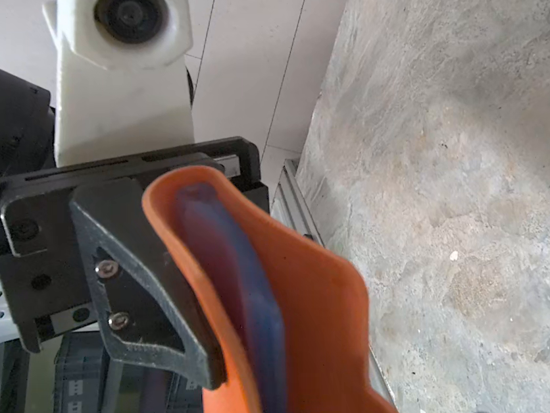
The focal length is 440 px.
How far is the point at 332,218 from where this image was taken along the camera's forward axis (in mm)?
541

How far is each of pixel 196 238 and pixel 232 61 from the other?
62.7 centimetres

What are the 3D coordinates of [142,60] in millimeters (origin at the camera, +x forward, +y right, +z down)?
(161, -42, -46)

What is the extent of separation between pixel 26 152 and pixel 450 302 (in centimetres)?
25.9

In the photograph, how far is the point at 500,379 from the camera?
0.24 metres

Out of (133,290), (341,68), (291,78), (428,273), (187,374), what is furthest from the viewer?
(291,78)

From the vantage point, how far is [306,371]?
0.346 ft

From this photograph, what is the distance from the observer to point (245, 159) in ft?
0.71

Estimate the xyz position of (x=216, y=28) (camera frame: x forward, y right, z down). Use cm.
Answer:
(68.6, -8.1, -24.5)

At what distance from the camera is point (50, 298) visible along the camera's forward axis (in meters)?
0.19

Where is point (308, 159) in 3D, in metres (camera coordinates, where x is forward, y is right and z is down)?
(0.668, 0.053, -0.065)

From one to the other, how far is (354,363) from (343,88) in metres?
0.51

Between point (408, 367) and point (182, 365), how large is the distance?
24.2cm

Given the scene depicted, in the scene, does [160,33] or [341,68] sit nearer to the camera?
[160,33]

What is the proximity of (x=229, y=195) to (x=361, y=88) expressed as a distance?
427 mm

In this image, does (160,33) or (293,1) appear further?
(293,1)

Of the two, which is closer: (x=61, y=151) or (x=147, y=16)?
(x=147, y=16)

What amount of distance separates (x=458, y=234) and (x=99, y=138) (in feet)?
0.75

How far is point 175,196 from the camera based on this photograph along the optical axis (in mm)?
130

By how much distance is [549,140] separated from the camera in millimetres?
229

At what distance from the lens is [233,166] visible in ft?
0.70

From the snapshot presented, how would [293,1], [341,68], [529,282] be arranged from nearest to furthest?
[529,282], [341,68], [293,1]

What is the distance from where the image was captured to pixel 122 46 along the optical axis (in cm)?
15.8
